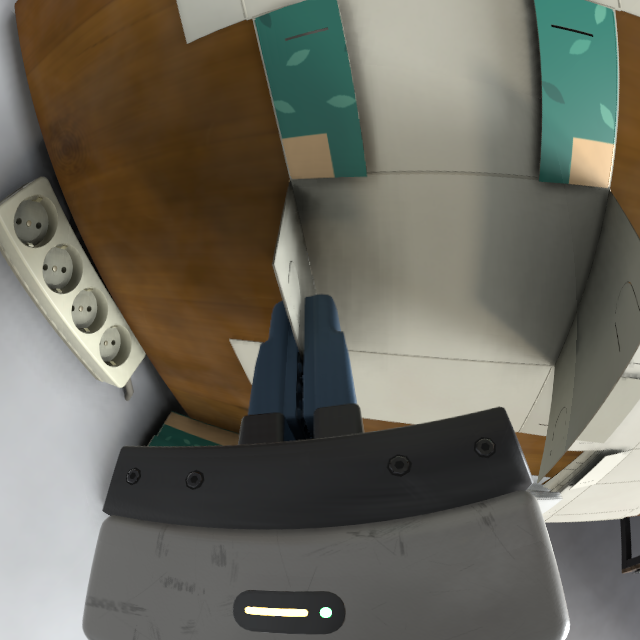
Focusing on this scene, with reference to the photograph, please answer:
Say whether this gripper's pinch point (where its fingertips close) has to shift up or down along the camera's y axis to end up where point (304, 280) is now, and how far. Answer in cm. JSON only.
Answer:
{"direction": "up", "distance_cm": 2.1}

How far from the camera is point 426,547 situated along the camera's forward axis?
44 millimetres

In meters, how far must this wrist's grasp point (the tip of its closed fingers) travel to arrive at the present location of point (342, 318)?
0.050

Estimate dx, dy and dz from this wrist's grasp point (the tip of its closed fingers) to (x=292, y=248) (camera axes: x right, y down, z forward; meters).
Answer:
(-0.006, -0.030, -0.021)

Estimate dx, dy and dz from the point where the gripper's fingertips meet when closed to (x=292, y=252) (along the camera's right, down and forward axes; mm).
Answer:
(-6, -28, -23)

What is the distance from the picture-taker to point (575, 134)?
7.8 cm

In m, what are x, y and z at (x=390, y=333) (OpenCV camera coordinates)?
(0.038, 0.007, 0.175)

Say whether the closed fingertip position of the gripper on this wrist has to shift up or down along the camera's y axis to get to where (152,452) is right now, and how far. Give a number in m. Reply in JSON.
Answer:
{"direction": "down", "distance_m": 0.027}

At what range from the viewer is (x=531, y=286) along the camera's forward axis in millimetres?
129

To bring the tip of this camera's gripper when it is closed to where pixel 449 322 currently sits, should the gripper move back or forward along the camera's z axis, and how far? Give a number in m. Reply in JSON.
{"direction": "forward", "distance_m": 0.027}

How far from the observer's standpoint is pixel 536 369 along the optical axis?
0.158 metres

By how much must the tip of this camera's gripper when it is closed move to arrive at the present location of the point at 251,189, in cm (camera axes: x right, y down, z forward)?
(-2.9, -6.7, 1.1)

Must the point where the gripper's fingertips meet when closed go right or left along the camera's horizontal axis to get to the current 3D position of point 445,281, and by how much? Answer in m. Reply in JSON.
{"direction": "right", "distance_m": 0.061}

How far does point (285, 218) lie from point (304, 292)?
0.102ft

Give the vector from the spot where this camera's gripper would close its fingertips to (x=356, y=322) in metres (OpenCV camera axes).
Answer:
(0.023, -0.004, 0.046)

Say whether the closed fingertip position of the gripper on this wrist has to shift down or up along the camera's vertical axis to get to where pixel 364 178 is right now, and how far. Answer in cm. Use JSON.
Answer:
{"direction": "up", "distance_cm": 6.3}

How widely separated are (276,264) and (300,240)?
6.2 centimetres

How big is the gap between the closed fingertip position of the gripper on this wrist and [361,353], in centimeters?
6.9

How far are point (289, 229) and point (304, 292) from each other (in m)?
0.026

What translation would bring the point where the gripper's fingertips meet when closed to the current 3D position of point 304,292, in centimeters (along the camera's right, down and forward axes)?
(-0.3, -1.6, -0.7)
